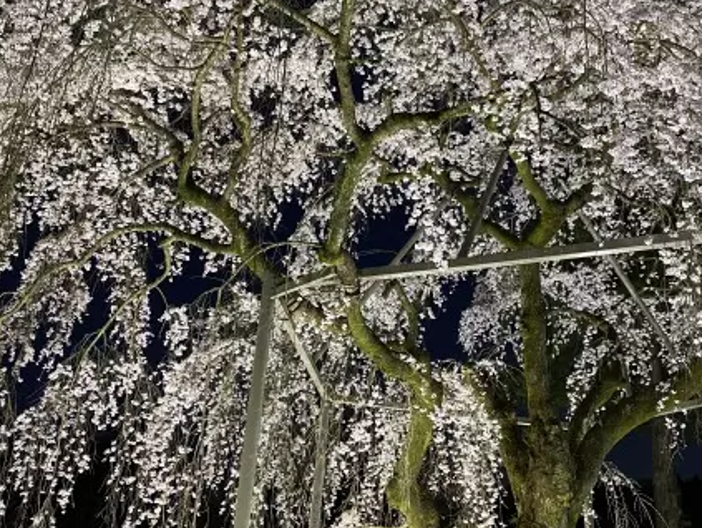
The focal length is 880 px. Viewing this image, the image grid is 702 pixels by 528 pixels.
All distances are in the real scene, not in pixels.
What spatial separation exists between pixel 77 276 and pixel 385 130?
1997 millimetres

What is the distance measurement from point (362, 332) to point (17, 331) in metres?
1.87

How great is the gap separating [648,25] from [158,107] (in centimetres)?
284

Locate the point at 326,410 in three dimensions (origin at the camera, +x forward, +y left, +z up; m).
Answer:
(6.09, 0.17, -1.01)

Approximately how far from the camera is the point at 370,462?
21.9 feet

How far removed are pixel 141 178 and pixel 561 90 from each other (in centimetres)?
251

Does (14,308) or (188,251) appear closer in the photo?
(14,308)

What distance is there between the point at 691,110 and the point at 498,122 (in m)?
1.38

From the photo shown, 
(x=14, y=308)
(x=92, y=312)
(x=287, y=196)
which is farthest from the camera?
(x=287, y=196)

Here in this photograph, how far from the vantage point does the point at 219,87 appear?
5.57 m

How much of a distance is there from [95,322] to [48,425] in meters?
0.76

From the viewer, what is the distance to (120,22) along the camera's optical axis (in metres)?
4.01

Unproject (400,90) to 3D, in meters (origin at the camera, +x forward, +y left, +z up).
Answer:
(5.92, -0.33, 1.16)

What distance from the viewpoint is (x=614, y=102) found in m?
4.39

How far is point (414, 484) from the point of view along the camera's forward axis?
561cm

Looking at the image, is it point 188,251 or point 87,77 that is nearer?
point 87,77

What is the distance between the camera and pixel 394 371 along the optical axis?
17.3 ft

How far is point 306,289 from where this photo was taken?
206 inches

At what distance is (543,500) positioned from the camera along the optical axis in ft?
17.4

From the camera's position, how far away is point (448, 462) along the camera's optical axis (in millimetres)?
6753

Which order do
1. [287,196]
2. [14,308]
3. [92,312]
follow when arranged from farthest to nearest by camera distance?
[287,196]
[92,312]
[14,308]

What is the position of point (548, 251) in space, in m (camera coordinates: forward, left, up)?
(4.28, -0.97, 0.06)
